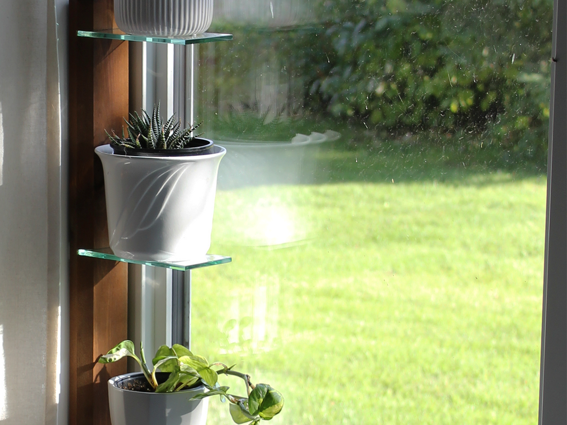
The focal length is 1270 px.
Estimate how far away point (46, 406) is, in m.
1.359
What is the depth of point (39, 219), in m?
1.336
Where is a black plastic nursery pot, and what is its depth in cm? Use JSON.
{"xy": [186, 151], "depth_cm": 134.4}
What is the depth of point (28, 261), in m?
1.336
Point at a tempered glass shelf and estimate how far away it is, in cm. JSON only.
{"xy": [158, 263], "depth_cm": 135.8}
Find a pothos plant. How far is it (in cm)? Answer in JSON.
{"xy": [207, 377], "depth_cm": 138.0}
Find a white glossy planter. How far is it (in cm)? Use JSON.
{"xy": [159, 203], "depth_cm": 133.8}
